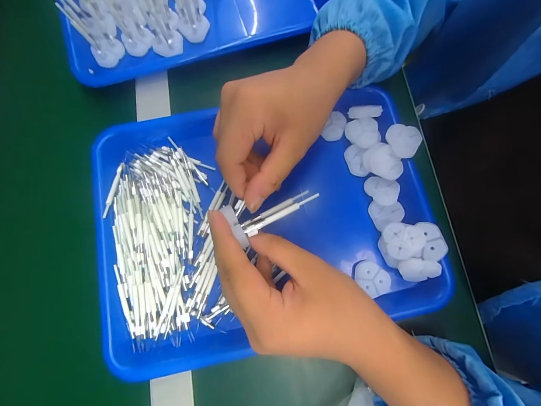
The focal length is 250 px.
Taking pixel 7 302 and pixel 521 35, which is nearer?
pixel 521 35

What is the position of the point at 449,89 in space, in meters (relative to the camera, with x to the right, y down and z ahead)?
(0.219, -0.139, 0.307)

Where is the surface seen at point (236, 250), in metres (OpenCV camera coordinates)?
(-0.024, 0.033, 0.173)

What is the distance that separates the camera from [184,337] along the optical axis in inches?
9.76

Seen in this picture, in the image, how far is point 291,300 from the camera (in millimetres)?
169

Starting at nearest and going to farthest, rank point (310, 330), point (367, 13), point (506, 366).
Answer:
point (310, 330) → point (367, 13) → point (506, 366)

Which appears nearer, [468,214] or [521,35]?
[521,35]

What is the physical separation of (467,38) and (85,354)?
1.075 metres

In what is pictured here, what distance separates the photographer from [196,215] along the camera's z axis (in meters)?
0.273

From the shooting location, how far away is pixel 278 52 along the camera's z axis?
330 millimetres

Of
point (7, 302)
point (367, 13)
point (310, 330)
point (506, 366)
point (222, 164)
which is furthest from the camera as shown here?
point (7, 302)

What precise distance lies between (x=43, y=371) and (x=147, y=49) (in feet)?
2.733

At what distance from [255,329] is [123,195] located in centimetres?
18.6

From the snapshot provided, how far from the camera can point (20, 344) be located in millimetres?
629

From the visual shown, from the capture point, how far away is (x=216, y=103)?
0.334m

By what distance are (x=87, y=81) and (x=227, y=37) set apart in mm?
174

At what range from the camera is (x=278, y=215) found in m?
0.200

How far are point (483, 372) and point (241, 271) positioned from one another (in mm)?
194

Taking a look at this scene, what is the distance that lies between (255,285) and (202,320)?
11.9 centimetres

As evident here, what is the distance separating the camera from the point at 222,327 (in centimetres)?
25.3

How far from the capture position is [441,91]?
1.058ft

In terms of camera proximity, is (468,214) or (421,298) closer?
(421,298)

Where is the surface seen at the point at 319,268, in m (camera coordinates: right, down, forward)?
(0.036, 0.048, 0.186)
